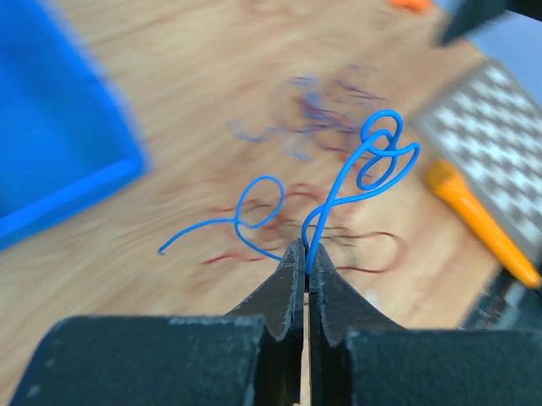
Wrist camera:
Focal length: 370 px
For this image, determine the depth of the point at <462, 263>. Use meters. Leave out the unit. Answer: 0.507
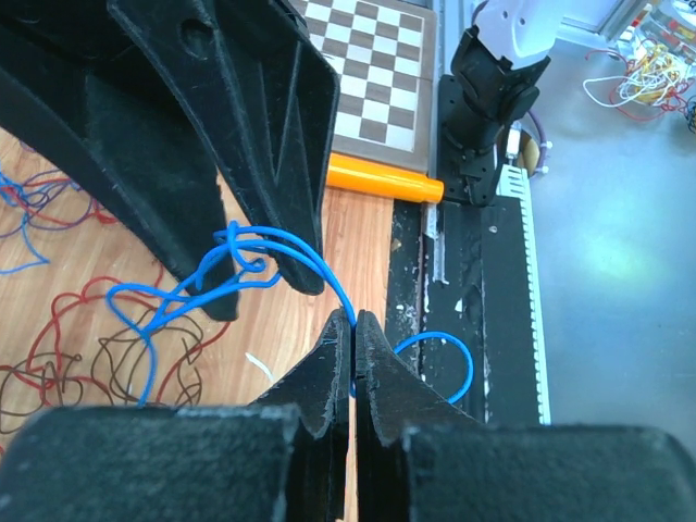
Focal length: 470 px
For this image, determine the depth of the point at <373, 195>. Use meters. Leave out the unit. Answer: 0.520
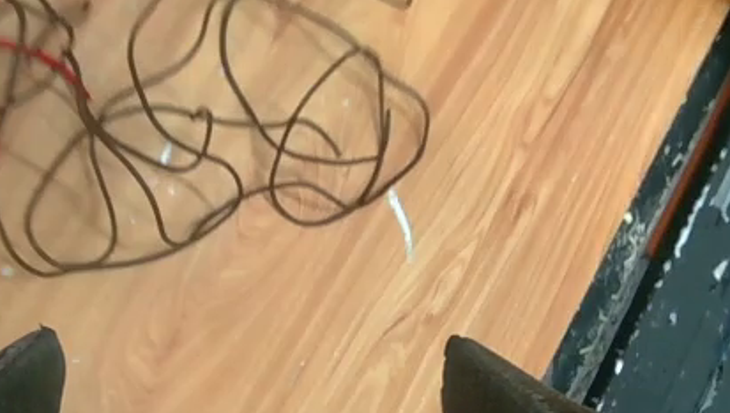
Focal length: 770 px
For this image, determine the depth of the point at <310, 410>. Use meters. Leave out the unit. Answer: 0.309
